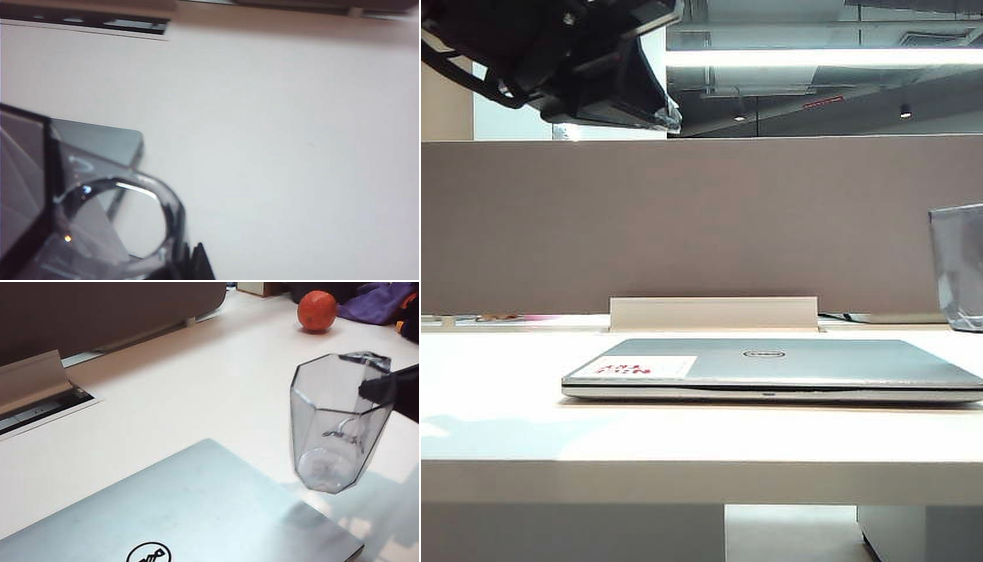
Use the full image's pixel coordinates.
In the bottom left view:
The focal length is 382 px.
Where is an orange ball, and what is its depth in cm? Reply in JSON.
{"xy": [317, 310], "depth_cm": 75.1}
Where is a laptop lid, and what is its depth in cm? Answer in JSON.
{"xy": [183, 538], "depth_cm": 35.9}
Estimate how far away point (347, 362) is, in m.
0.324
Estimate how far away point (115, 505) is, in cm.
39.6
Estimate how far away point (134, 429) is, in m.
0.542
